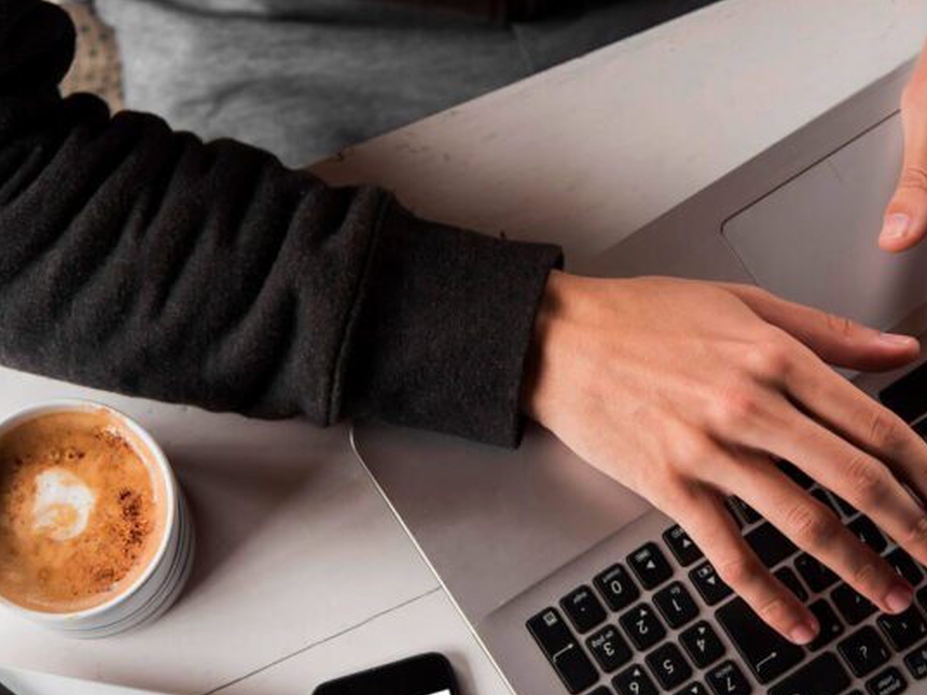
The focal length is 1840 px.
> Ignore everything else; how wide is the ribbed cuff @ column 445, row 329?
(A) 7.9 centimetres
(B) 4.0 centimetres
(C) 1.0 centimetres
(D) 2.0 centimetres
(A) 7.9 centimetres
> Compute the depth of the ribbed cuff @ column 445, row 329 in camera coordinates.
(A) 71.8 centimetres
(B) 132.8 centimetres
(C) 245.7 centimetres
(A) 71.8 centimetres
